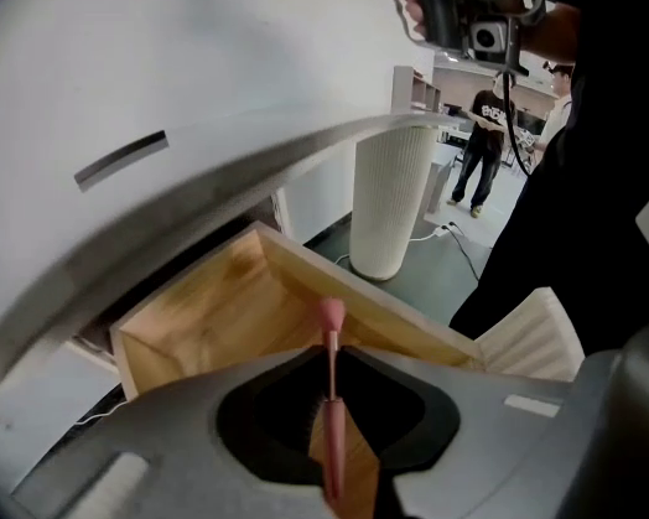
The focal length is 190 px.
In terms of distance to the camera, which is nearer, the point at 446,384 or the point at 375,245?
the point at 446,384

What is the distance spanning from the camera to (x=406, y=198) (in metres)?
0.613

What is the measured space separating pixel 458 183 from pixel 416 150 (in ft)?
6.739

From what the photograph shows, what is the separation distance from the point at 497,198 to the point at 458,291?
7.382 feet

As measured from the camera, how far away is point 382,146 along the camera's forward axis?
0.510 metres

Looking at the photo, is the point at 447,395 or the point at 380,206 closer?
the point at 447,395

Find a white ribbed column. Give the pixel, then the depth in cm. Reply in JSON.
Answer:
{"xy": [388, 196], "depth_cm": 61.9}

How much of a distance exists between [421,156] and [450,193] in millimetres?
2217

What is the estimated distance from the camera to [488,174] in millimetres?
1536

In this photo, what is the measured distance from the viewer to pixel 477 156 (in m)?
1.588

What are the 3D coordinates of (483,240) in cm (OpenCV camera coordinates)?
(161.9, -18.6, 154.0)

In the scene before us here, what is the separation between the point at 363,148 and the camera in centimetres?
56.9

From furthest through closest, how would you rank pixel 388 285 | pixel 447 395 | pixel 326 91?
pixel 388 285
pixel 326 91
pixel 447 395

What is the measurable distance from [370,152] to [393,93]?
0.884 m

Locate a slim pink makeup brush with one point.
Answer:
[333,419]

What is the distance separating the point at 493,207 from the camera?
1919 mm

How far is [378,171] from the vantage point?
577 millimetres

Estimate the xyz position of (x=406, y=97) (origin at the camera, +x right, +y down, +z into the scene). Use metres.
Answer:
(0.529, -1.065, 0.921)

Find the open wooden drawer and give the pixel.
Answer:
[203, 312]

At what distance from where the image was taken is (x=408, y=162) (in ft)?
1.677
